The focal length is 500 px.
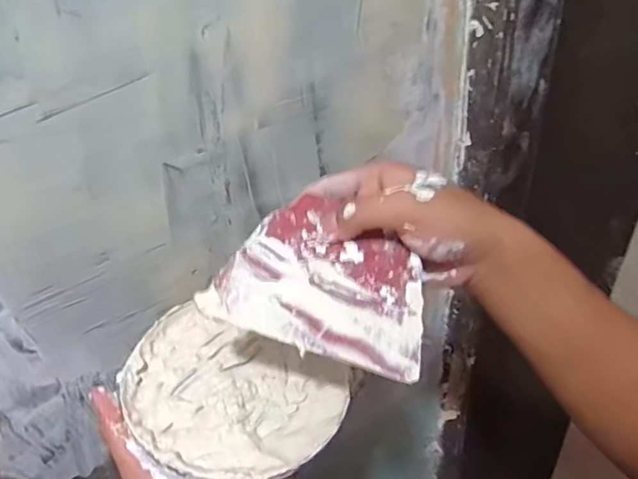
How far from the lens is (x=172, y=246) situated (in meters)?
0.432

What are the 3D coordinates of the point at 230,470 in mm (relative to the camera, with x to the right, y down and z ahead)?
(-51, 134, 288)

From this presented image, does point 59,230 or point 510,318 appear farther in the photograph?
point 59,230

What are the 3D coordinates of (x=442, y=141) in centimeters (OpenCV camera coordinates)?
(14.2, -11.2, 57.3)

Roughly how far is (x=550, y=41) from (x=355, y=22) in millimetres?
225

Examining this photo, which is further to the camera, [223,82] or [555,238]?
[555,238]

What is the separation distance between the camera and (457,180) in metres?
0.618

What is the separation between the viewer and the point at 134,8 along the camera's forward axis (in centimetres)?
33.4

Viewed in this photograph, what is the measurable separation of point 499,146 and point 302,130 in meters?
0.235

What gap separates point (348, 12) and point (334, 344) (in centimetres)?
29.5

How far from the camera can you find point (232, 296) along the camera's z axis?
0.956ft

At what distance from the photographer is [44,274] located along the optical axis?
1.258 feet

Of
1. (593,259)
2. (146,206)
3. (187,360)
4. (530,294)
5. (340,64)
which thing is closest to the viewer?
(530,294)

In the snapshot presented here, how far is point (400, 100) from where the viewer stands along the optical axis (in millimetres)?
510

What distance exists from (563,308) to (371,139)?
254 mm

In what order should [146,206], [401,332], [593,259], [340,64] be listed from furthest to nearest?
1. [593,259]
2. [340,64]
3. [146,206]
4. [401,332]

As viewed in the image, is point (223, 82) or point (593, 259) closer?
point (223, 82)

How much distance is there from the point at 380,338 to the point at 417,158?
1.047ft

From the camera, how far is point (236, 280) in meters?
0.298

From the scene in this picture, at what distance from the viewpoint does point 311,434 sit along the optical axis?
1.053ft

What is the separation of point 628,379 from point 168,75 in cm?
38.0

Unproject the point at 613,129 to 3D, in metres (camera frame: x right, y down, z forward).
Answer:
(0.309, -0.116, 0.525)

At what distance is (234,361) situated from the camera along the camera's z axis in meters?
0.366
